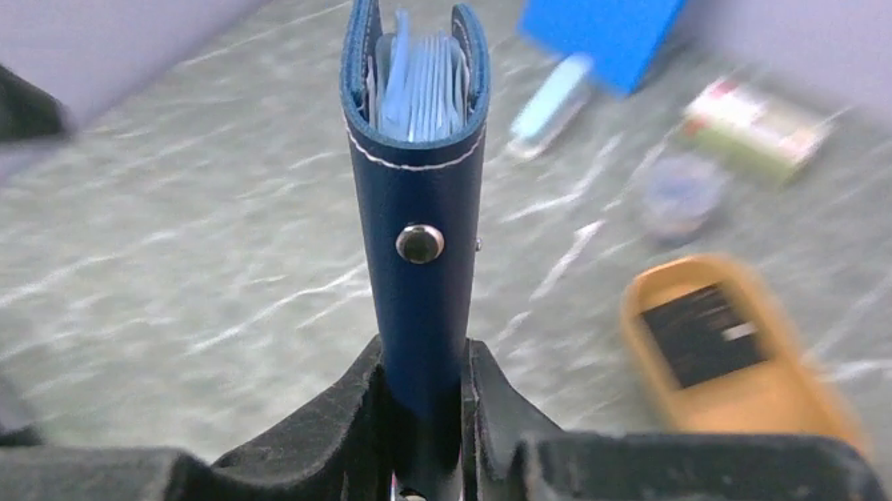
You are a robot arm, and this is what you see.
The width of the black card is 3 inches.
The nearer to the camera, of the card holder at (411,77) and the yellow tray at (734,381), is the card holder.
